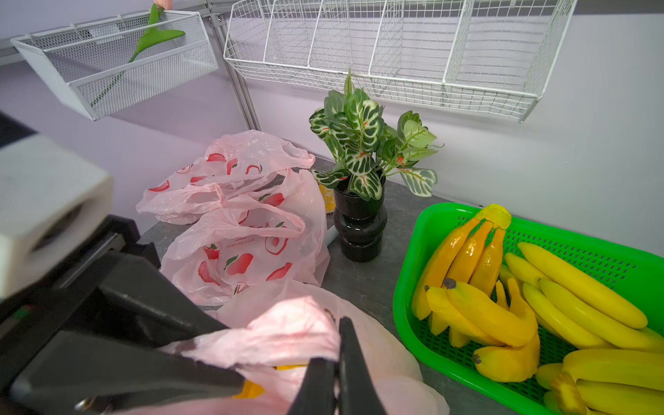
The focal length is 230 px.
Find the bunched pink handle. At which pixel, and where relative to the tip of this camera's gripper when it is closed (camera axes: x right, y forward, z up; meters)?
(287, 334), offset (-0.017, -0.012, 0.006)

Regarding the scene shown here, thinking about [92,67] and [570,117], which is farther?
[92,67]

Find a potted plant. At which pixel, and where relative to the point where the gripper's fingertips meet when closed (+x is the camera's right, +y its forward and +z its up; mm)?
(359, 222), offset (46, 323, 16)

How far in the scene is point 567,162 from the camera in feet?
1.388

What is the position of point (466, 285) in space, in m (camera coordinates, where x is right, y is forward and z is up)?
(0.155, 0.272, -0.092)

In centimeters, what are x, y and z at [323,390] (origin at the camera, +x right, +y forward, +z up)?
(-0.3, 6.1, -4.6)

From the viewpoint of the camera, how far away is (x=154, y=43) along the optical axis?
0.490 metres

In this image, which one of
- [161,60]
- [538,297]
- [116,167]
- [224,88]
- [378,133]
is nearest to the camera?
[378,133]

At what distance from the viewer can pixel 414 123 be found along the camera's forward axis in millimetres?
274

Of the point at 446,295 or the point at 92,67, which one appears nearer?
the point at 446,295

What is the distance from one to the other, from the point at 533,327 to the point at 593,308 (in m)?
0.086

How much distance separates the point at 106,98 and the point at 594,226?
3.054ft

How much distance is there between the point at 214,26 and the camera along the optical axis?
0.633 metres

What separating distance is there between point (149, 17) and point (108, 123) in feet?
0.778

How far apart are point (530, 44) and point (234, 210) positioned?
58.7 cm

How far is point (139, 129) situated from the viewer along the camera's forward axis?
1.890 ft

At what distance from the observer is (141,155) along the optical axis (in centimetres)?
59.6

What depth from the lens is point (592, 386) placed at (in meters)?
0.275

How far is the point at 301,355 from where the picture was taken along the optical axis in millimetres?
77

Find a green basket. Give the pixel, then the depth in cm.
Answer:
(413, 286), 37.9 cm
